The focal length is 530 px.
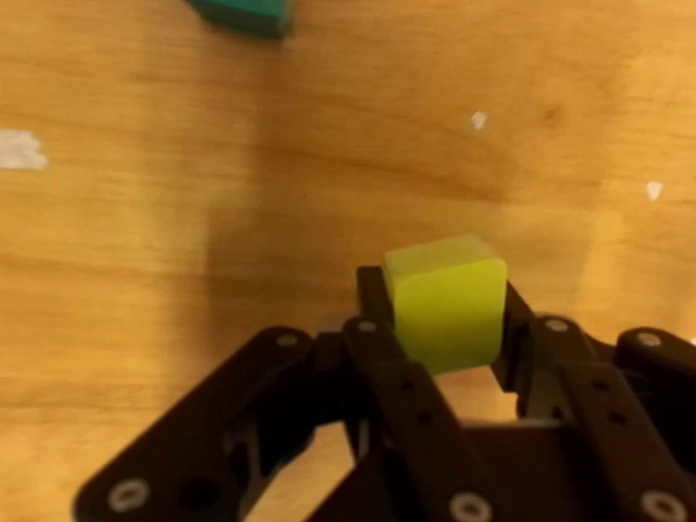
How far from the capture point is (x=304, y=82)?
7.34 inches

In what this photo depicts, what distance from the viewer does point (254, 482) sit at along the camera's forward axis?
10.2 centimetres

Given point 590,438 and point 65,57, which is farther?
point 65,57

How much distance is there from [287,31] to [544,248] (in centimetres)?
12.4

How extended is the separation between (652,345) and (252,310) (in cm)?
13.5

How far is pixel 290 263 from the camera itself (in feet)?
0.660

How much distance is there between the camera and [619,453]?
3.09 inches

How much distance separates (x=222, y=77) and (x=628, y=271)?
0.559 ft

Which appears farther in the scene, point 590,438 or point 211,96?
point 211,96

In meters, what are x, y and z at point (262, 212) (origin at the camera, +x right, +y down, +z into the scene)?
(-0.032, -0.018, 0.196)

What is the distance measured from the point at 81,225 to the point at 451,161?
5.36 inches

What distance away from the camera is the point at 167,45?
0.178 metres

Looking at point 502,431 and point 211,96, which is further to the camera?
point 211,96

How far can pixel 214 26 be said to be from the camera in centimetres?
17.9

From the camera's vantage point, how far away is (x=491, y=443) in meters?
0.091

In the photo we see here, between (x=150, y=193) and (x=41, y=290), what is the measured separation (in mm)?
55

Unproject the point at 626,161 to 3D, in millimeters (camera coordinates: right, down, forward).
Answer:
(104, -37, 201)

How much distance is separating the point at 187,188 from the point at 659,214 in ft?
0.586

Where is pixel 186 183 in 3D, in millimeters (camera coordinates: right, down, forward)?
(-58, -28, 191)

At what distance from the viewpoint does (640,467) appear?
0.075 m

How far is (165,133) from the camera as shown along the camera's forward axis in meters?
0.185
